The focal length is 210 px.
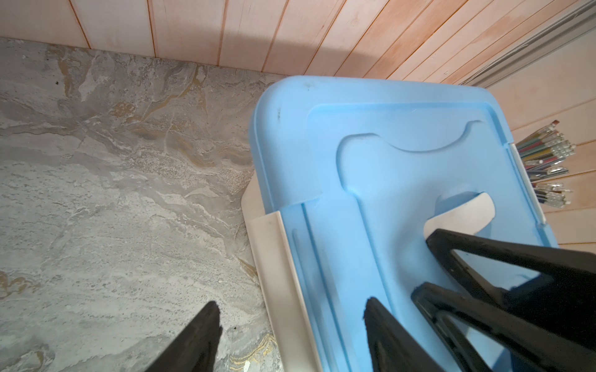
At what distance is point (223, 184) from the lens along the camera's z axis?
0.892ft

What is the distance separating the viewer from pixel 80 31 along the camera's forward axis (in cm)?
22.3

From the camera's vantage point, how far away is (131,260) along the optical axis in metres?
0.21

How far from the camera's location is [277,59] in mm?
326

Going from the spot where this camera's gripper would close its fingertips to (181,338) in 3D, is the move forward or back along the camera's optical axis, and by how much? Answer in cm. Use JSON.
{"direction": "back", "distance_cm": 2.2}

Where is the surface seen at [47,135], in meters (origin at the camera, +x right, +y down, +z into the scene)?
(-0.243, -0.053, 0.207)

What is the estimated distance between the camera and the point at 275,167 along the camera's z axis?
0.11 metres

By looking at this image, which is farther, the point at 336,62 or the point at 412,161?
the point at 336,62

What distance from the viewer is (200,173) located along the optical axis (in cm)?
26.3

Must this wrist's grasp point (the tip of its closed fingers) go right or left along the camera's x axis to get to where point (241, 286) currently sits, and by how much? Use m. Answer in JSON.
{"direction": "left", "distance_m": 0.060}

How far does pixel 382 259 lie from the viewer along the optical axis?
128 mm

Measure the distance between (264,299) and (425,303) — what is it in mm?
187

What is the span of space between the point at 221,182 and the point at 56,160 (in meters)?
0.16

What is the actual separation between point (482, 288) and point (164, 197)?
0.30 meters

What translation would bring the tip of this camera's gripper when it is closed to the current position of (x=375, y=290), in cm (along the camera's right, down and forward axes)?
(4.9, 0.2, 2.6)

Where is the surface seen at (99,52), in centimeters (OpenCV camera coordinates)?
(-22.5, -15.3, 24.4)

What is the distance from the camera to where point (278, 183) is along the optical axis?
106 millimetres

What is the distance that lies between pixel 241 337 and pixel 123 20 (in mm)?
353

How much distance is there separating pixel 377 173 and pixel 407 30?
33.9 cm

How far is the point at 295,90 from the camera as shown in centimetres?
11.8

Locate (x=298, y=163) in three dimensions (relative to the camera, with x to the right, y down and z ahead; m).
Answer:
(0.004, -0.014, 0.111)

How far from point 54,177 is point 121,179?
0.169ft

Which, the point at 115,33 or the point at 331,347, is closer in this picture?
the point at 331,347

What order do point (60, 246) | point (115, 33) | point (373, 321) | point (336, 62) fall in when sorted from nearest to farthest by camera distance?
point (373, 321) < point (60, 246) < point (115, 33) < point (336, 62)

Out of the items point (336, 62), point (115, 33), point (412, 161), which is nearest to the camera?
point (412, 161)

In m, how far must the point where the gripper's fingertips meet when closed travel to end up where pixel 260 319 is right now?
0.19

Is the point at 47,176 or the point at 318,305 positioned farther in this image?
the point at 47,176
